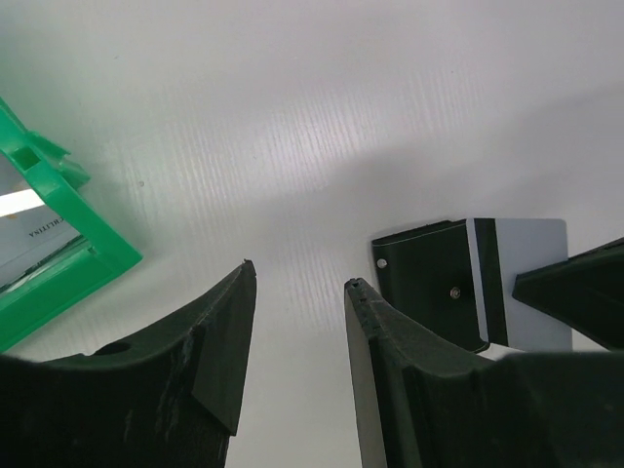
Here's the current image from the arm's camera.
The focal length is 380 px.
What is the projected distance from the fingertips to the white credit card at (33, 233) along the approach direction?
about 5.3 centimeters
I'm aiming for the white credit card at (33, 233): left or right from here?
left
